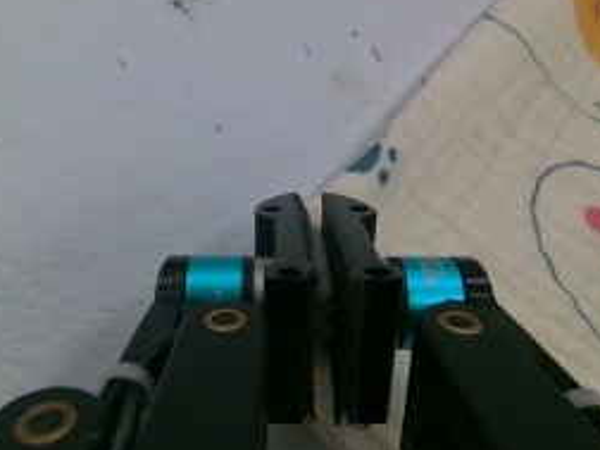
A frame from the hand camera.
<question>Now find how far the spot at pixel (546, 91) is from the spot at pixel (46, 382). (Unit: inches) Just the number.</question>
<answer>6.2</answer>
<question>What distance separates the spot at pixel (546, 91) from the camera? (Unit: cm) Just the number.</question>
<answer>16.2</answer>
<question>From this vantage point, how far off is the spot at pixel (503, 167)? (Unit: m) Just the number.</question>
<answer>0.142</answer>
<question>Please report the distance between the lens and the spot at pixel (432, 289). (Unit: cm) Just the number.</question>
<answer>8.2</answer>
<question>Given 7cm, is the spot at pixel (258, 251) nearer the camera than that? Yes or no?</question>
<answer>no</answer>
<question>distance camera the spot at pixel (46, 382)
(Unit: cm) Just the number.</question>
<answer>9.8</answer>
